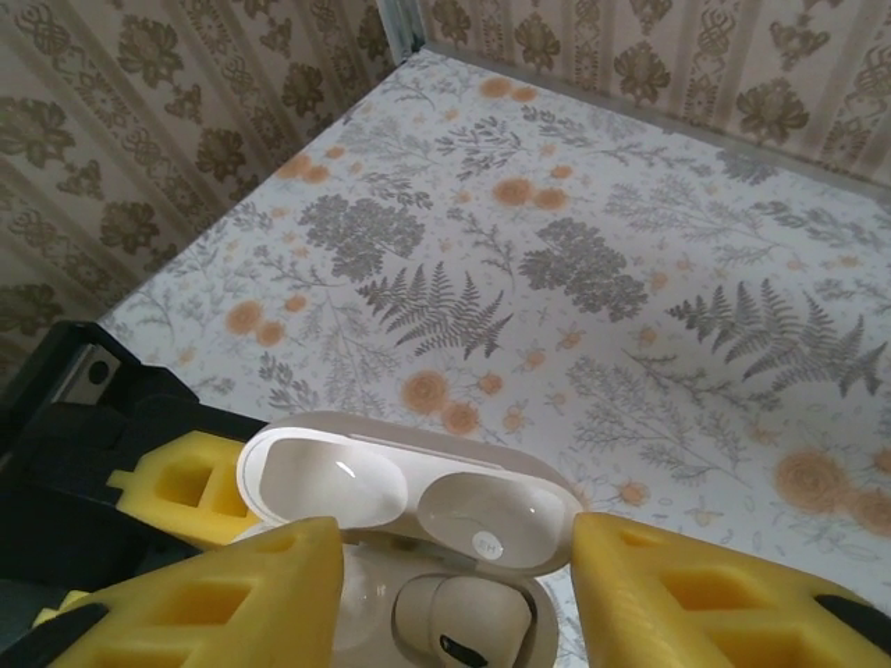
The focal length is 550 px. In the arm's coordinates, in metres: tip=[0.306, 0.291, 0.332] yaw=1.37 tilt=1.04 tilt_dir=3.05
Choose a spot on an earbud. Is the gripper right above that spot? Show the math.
Earbud: pixel (471, 622)
Going straight down, the gripper lands at: (456, 540)
Error right in the image ≈ 0.000 m
Error up in the image ≈ -0.012 m
Image right, in the arm's axes = (cos(yaw), sin(yaw)) = (cos(1.37), sin(1.37)) = (0.199, 0.980)
Image up, in the arm's axes = (-sin(yaw), cos(yaw)) = (-0.980, 0.199)
Move = error right * image right + error up * image up = 0.000 * (0.199, 0.980) + (-0.012) * (-0.980, 0.199) = (0.012, -0.002) m
New position = tip + move = (0.306, 0.291) + (0.012, -0.002) = (0.318, 0.289) m
Distance to move = sqrt(0.012^2 + (-0.002)^2) = 0.012 m
Lined up (within 0.02 m)? 0.012 < 0.02, so yes
